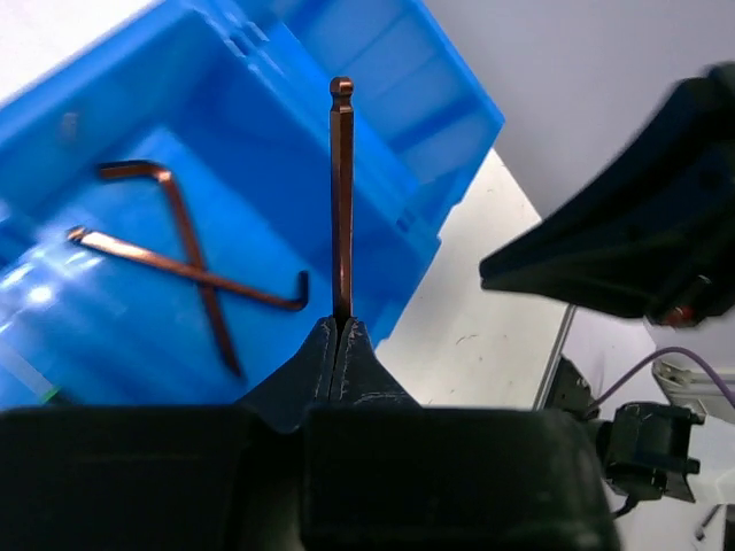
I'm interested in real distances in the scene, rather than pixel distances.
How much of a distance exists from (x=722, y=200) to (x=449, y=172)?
0.953ft

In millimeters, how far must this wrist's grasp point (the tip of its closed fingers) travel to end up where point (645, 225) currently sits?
127

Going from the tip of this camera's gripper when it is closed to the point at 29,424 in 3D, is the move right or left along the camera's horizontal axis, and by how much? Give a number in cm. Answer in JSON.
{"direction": "left", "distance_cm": 1.9}

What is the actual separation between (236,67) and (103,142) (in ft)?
0.33

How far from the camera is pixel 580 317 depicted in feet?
2.00

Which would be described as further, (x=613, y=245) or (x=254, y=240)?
(x=254, y=240)

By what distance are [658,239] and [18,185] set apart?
27.9cm

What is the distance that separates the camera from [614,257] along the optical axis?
7.59 inches

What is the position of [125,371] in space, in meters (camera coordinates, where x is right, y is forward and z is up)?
(-0.142, 0.272, -0.056)

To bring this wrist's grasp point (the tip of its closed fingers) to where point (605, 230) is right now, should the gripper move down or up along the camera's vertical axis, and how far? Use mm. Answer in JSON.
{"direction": "up", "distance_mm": 38}

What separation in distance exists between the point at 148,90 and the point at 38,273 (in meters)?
0.12

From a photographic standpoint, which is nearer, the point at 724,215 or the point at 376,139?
the point at 724,215

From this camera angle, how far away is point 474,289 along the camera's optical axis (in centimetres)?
48.8

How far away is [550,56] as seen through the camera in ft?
1.63

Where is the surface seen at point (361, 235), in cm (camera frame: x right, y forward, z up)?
(0.2, 30.4, 3.0)

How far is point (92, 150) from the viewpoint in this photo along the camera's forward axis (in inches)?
10.35

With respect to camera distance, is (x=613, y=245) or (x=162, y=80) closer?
(x=613, y=245)

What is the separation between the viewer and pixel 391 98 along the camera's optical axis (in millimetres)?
393

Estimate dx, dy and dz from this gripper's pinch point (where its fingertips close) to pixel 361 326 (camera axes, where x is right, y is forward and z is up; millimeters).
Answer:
(6, -12, 3)

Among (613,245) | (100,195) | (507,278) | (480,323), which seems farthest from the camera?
(480,323)

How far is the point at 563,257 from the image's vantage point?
20.3 centimetres

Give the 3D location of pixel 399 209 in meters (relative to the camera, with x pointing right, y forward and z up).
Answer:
(0.025, 0.283, 0.044)

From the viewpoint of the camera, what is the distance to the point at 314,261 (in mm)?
359

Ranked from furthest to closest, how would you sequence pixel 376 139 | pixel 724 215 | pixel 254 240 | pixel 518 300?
pixel 518 300 → pixel 376 139 → pixel 254 240 → pixel 724 215

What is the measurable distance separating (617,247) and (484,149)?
8.92 inches

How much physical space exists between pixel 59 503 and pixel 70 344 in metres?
0.27

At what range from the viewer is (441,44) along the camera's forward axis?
335mm
